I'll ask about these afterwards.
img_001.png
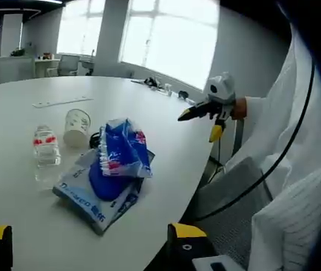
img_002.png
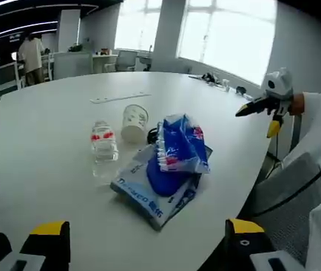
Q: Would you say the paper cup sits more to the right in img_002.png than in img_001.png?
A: Yes.
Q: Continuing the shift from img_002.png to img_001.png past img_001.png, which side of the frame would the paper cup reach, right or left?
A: Left.
